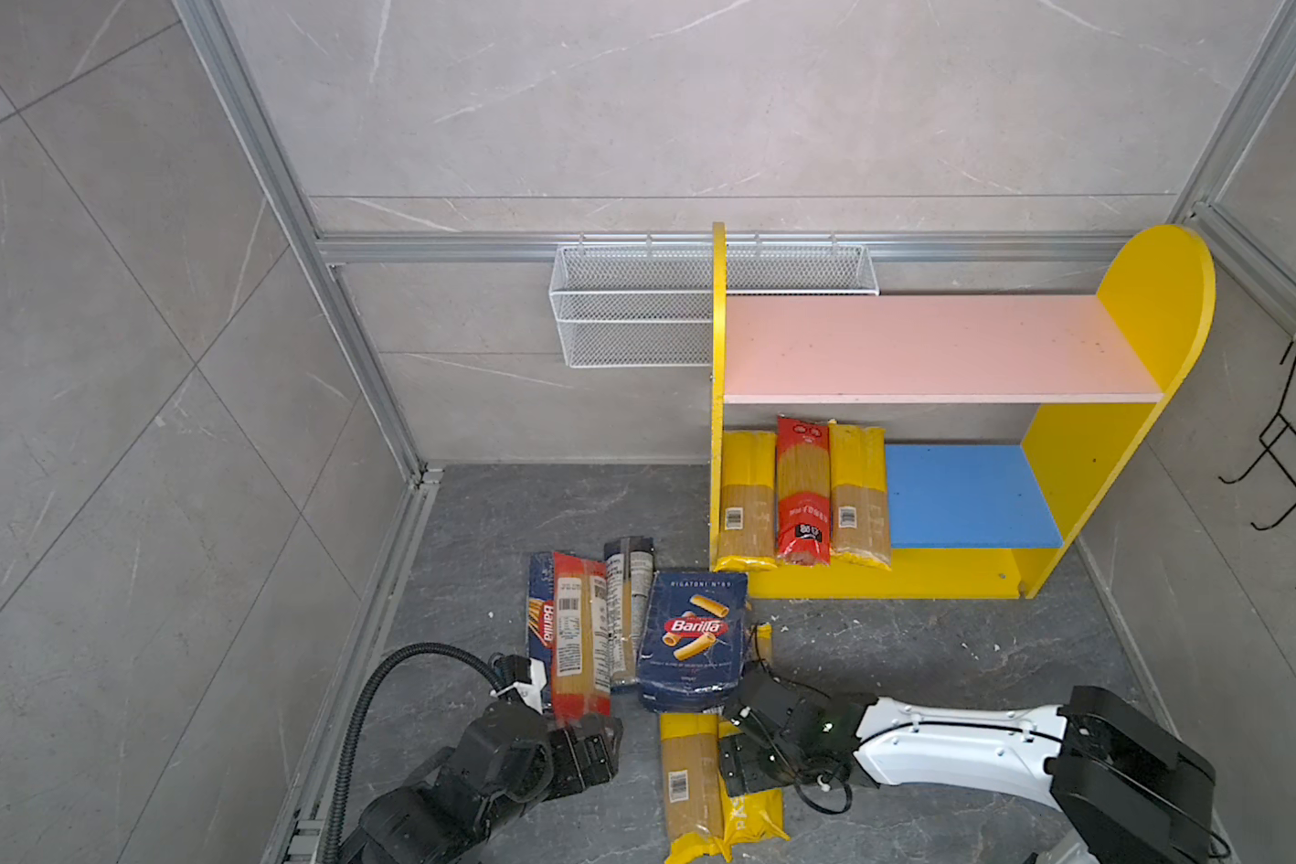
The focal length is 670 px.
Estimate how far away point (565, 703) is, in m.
0.88
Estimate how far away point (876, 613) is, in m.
1.04
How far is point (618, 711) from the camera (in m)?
0.93
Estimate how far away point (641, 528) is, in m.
1.14
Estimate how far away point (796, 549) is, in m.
0.89
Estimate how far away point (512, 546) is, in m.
1.11
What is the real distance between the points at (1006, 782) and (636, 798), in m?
0.49
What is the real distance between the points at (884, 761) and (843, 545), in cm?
36.0
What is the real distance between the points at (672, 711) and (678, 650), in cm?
8.1
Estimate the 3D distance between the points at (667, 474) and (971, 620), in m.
0.57
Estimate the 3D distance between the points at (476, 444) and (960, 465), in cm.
84.6
